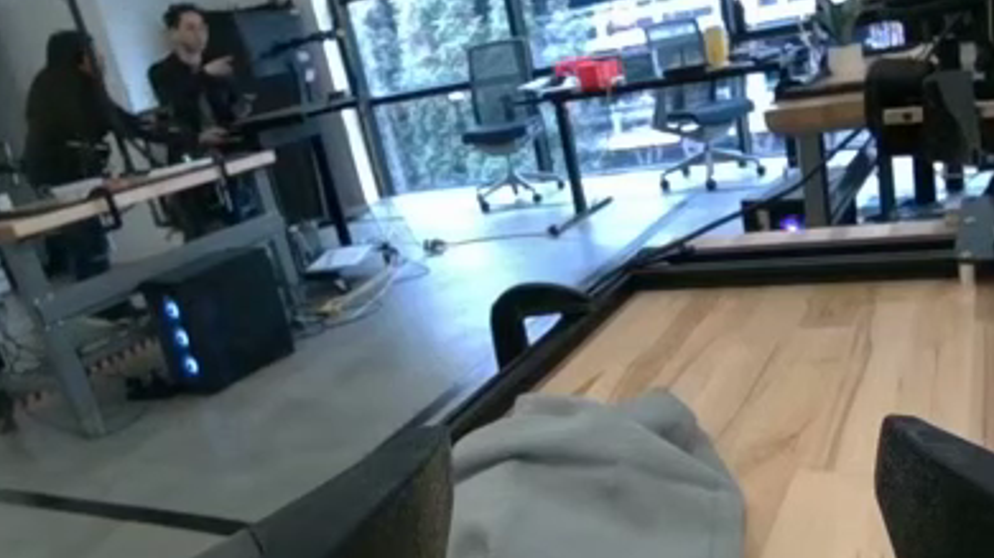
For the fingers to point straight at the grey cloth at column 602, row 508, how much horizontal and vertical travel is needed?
Needs 0.3 cm left and 16.0 cm down to point at the grey cloth.
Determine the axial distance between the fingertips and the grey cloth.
Approximately 23.4 cm.
